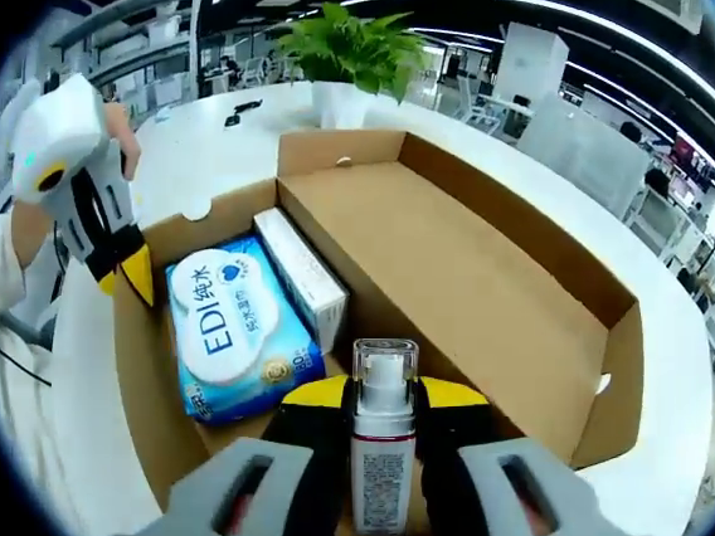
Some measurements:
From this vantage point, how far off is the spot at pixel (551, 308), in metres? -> Somewhere near 0.15 m.
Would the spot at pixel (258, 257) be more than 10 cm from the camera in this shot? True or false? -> True.
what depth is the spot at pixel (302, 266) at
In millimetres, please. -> About 182 mm from the camera.
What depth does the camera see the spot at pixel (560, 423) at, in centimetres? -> The depth is 9 cm.
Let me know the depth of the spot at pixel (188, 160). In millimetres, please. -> Around 461 mm.
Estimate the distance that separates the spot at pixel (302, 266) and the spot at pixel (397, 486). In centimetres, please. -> That's roughly 15 cm.
